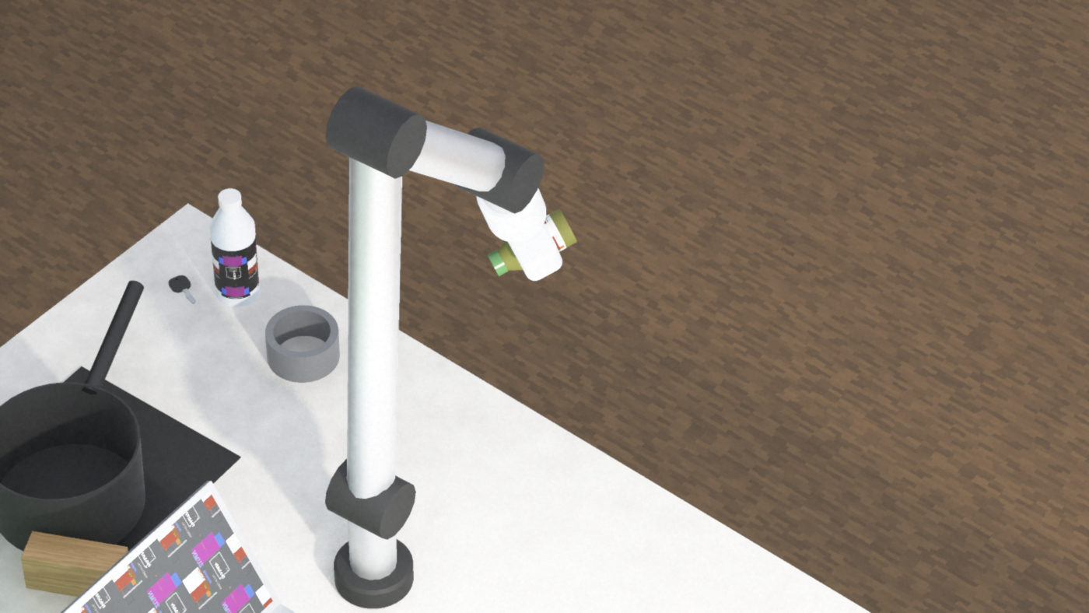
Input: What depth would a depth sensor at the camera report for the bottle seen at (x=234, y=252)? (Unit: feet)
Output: About 13.2 feet.
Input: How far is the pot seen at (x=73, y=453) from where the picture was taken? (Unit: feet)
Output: About 12.8 feet.
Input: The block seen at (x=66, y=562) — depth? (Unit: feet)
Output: About 12.1 feet.
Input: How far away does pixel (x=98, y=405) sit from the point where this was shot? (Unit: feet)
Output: About 12.6 feet.
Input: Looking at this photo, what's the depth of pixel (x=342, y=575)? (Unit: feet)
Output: About 12.2 feet.
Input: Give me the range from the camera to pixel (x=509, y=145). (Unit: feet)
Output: About 11.4 feet.
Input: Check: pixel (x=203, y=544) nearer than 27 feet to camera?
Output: Yep.
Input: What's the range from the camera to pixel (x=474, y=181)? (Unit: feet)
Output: About 11.3 feet.
